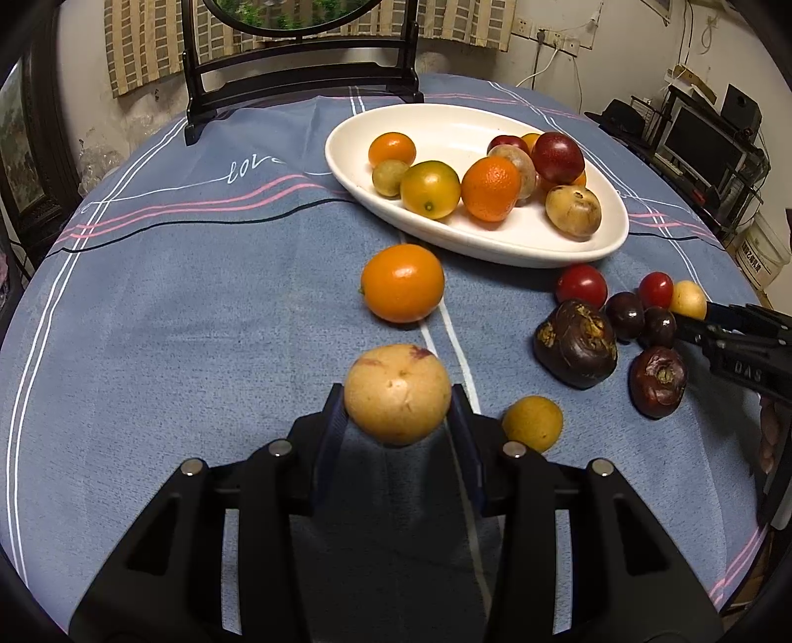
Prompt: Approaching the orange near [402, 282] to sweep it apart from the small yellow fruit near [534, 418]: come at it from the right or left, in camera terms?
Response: right

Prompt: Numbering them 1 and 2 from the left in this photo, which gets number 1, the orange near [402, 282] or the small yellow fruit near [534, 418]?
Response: the orange

